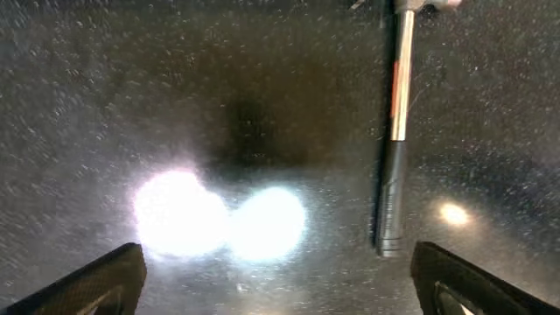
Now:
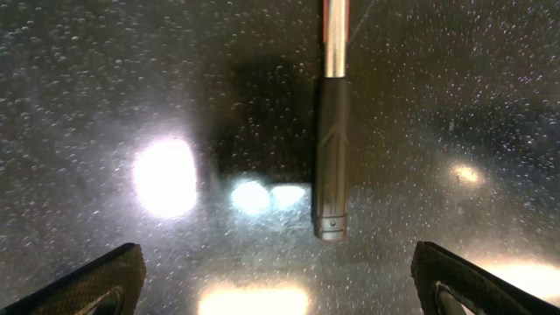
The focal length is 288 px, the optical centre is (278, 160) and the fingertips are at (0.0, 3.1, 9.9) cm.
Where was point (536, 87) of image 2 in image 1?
[527, 150]
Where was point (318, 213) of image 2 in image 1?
[381, 236]
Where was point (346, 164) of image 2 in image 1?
[403, 199]
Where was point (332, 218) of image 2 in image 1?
[391, 240]
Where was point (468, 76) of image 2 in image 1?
[482, 141]
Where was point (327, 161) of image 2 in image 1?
[390, 197]
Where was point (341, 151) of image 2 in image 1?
[401, 191]
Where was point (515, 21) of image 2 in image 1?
[511, 106]
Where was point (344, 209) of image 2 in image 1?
[399, 234]
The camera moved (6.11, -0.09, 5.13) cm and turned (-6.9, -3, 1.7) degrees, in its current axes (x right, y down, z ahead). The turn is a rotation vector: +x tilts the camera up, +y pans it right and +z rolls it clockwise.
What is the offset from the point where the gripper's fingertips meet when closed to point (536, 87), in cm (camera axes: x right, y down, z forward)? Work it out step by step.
Match in image 1: (527, 150)
Lens distortion: small, but the shift is too small to rely on once the turn is undone
Estimated depth ≈ 14.2 cm
Right of the camera ≈ 12.9 cm
Down from the camera ≈ -3.6 cm
From the fingertips = (right, down, depth) - fingertips = (12.9, -3.6, 14.2) - (0.0, 3.1, 9.9) = (12.9, -6.7, 4.3) cm
If I closed now, would that point be between the fingertips? no
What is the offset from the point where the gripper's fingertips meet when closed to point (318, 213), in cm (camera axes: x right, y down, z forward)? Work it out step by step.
Match in image 1: (381, 236)
Lens distortion: small
Without the rotation = (381, 236) rotated by (6.9, 3, -1.7) degrees = (397, 198)
Shift in x = 397 - 318 = 79 px
Pixels from centre = 397 - 278 = 119 px
Depth = (focal length * move right - pixels from centre * move ahead) / shift = (288 * 6.11 - 119 * 5.13) / 79 = (1759.68 - 610.47) / 79 = 1149.21 / 79 = 14.5 cm
Right of the camera = (x - centre x) * depth / focal length = (318 - 278) * 14.5 / 288 = 2.0 cm
Down from the camera = (y - centre y) * depth / focal length = (213 - 160) * 14.5 / 288 = 2.7 cm
From the fingertips = (right, down, depth) - fingertips = (2.0, 2.7, 14.5) - (0.0, 3.1, 9.9) = (2.0, -0.4, 4.6) cm
If I closed now, would that point be between the fingertips? no
